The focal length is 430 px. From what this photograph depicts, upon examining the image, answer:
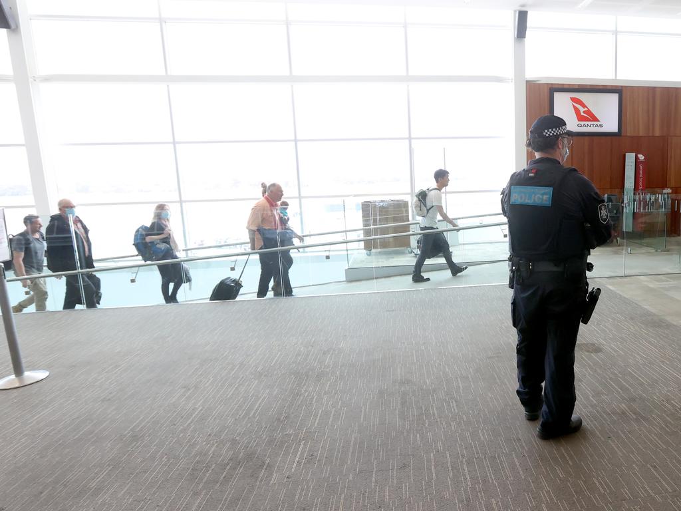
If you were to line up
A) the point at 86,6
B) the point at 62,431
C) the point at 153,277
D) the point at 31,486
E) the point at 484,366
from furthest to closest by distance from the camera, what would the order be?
1. the point at 86,6
2. the point at 153,277
3. the point at 484,366
4. the point at 62,431
5. the point at 31,486

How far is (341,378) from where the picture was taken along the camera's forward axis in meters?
2.84

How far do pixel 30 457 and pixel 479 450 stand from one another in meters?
2.20

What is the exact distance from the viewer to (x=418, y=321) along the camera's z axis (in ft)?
13.0

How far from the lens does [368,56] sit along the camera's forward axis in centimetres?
934

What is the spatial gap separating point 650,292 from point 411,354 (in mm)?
3112

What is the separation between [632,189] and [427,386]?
9.16 m

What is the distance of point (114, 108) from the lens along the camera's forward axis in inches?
358

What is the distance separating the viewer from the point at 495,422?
2.20 m

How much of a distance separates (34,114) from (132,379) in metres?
8.28

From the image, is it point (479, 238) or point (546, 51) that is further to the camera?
point (546, 51)

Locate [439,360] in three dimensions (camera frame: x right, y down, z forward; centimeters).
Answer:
(70, 74, 303)

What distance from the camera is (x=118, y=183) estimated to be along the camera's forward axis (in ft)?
31.0

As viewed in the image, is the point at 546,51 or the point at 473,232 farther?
the point at 546,51

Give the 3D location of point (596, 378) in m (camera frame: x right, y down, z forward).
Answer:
(1.56, 0.75, 2.62)

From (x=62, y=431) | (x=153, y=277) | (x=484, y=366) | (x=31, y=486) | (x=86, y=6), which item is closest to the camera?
(x=31, y=486)

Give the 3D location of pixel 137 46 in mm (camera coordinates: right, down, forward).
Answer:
(-4171, -4293, 8844)

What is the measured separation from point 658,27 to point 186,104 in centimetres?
1042

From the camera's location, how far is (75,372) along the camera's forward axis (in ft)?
10.6

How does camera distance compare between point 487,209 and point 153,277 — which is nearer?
point 153,277

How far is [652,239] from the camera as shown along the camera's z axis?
5.45m

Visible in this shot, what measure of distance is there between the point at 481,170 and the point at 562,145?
8479mm

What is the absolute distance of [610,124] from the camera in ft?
30.6
